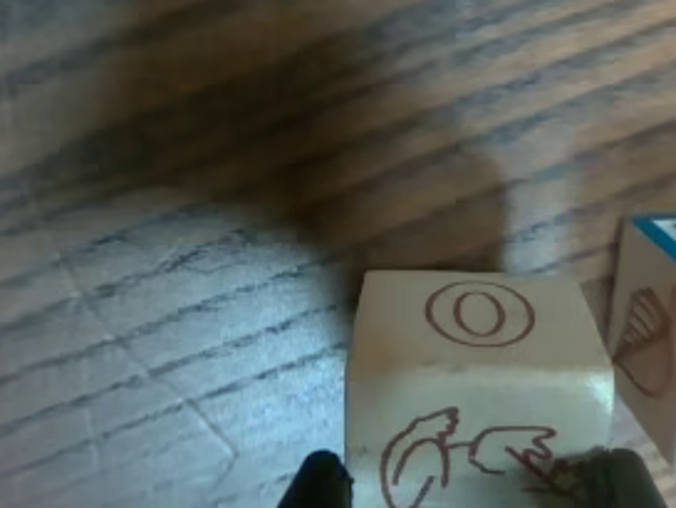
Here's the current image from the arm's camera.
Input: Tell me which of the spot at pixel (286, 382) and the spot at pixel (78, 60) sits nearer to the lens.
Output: spot at pixel (78, 60)
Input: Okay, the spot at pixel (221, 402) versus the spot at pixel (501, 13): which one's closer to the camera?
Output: spot at pixel (501, 13)
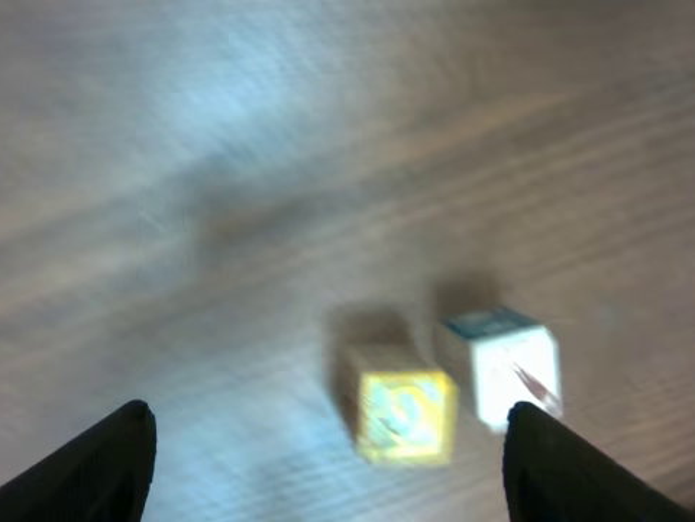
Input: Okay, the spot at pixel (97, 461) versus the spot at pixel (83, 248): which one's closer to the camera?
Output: spot at pixel (97, 461)
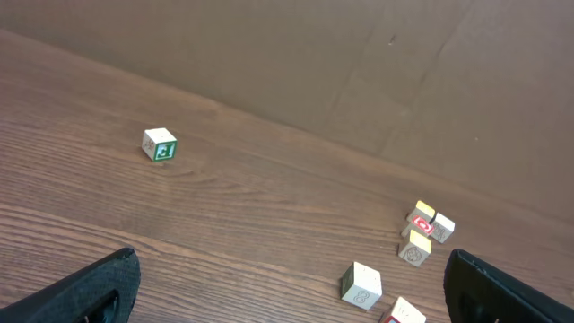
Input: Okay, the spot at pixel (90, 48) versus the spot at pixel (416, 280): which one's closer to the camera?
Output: spot at pixel (416, 280)
